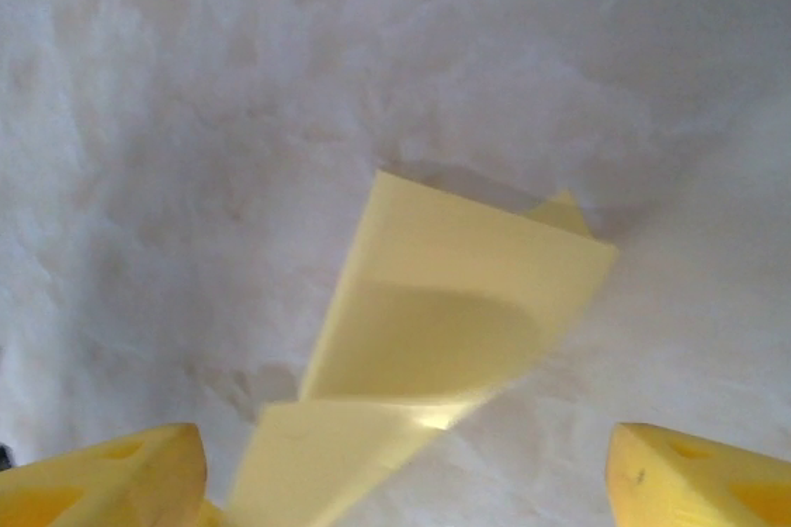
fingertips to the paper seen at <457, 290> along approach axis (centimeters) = 7.8
